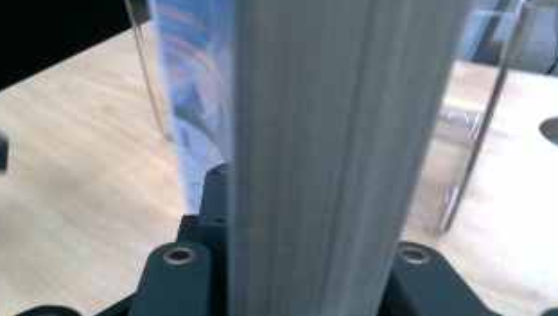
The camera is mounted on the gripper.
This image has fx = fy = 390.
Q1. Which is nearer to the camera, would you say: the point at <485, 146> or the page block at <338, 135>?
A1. the page block at <338, 135>

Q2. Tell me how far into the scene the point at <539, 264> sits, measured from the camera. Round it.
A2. ~0.23 m

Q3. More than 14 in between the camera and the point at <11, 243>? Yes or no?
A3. no

